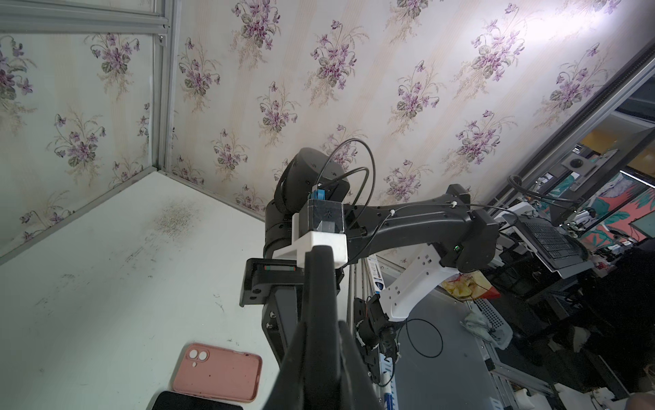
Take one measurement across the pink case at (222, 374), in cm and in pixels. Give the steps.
Real size ~ 15.0 cm
Endpoints: (179, 366), (258, 381)
Size in the image = sqrt((258 - 179)**2 + (381 - 366)**2) = 80 px
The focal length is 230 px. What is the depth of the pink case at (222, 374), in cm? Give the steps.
Distance = focal length * real size / size in the image = 230 * 15.0 / 80 = 43.1 cm
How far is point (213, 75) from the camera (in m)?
0.652
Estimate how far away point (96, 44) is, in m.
0.478
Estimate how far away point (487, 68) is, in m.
0.571
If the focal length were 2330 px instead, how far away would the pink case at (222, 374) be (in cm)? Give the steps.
Distance = focal length * real size / size in the image = 2330 * 15.0 / 80 = 436.9 cm
